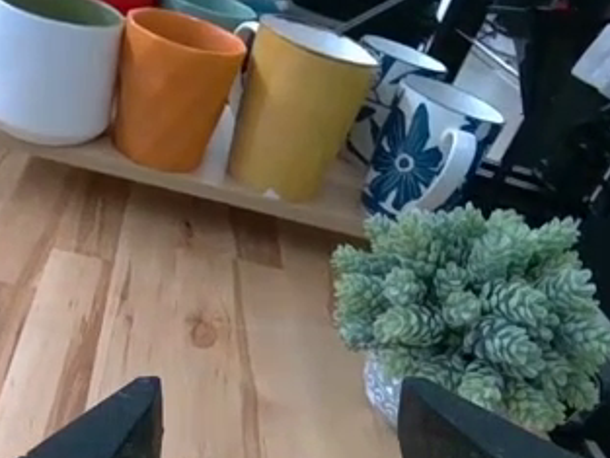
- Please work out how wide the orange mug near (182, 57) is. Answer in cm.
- approx. 7.6 centimeters
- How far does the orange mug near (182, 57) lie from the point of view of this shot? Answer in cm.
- approx. 42.4 centimeters
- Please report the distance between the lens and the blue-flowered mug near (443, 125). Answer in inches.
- approx. 18.1 inches
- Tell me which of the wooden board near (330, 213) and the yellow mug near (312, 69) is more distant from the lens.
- the wooden board
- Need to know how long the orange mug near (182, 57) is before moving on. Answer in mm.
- approx. 120 millimeters
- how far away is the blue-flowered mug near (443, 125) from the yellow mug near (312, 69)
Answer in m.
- approx. 0.107 meters
